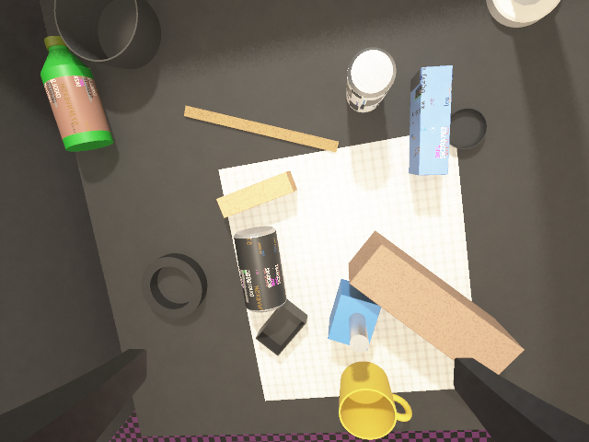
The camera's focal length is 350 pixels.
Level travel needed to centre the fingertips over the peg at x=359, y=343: 162mm
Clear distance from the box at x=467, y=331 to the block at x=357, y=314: 5mm
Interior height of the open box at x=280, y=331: 28mm
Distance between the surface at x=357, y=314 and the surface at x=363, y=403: 209mm
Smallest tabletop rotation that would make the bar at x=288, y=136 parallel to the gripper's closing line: 13°
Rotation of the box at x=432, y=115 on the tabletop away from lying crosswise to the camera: 88°
